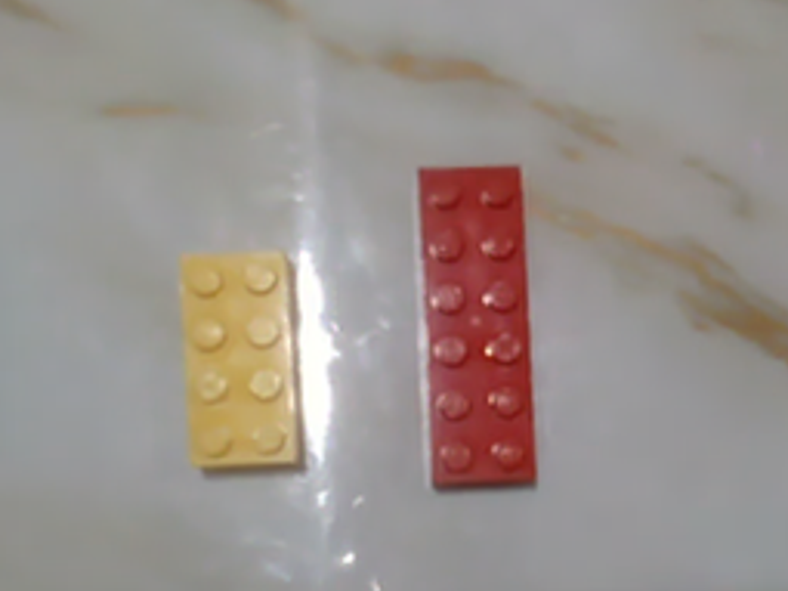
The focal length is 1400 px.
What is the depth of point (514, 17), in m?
0.221
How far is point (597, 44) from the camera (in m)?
0.222
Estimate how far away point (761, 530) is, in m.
0.220
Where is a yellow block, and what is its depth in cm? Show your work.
Pixel: (236, 289)
Opposite edges: (234, 255), (246, 465)
Size in the image = sqrt((246 - 234)**2 + (465 - 255)**2) = 210 px
Physical size ~ 3.2 cm
Distance = focal length * physical size / size in the image = 1400 * 3.2 / 210 = 21.3 cm
